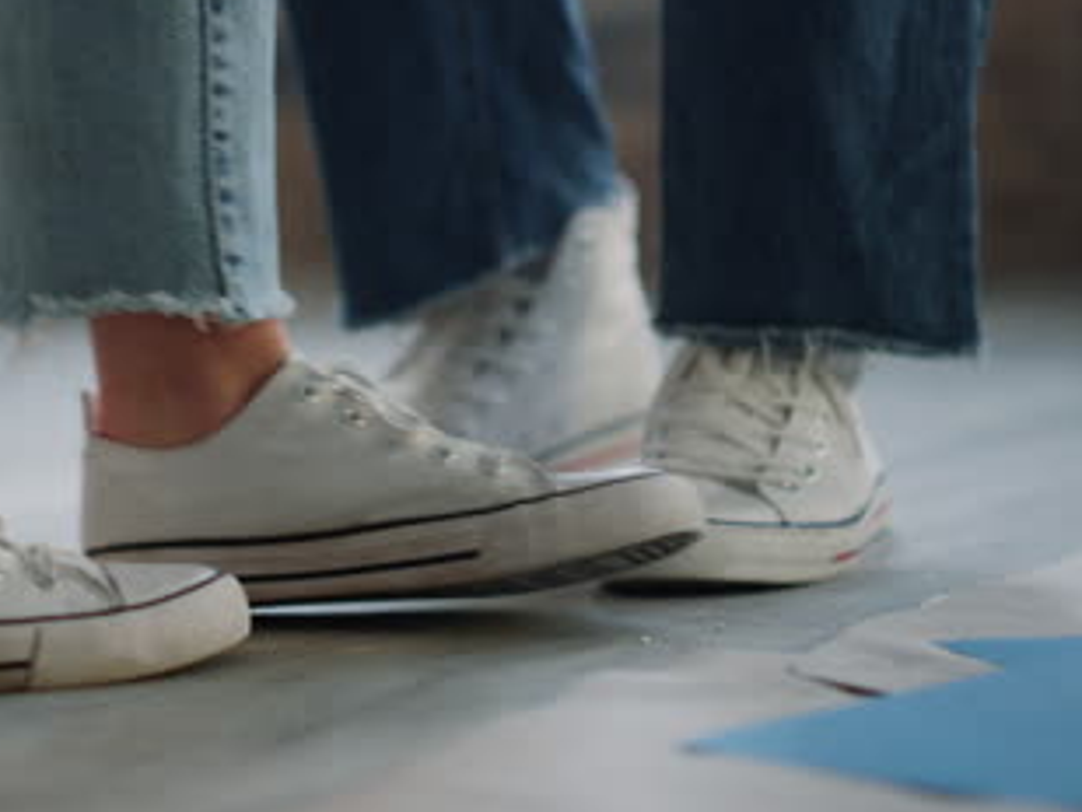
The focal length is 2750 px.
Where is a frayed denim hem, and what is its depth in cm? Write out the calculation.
Pixel: (817, 341)
Opposite edges: (660, 330), (978, 351)
Apparent span = sqrt((978 - 660)^2 + (351 - 330)^2) = 319 px
Actual span: about 15.2 cm
Depth = focal length * actual span / apparent span = 2750 * 15.2 / 319 = 131.0 cm
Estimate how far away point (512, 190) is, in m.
1.462
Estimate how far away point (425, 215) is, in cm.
146.6
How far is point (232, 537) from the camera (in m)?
1.185
